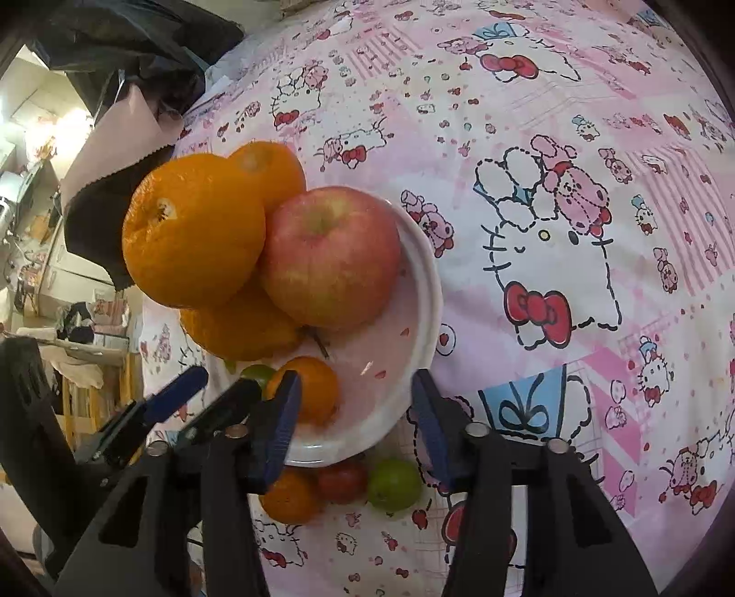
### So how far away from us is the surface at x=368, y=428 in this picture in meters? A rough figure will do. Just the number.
0.14

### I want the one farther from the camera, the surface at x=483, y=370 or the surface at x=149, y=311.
surface at x=149, y=311

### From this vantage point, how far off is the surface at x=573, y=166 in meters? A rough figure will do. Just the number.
0.13

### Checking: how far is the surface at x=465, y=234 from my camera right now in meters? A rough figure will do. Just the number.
0.17

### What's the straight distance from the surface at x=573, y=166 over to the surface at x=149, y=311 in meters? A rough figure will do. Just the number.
0.51

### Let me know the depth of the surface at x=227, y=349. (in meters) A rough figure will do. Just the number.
0.17

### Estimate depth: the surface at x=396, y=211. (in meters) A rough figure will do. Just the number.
0.17

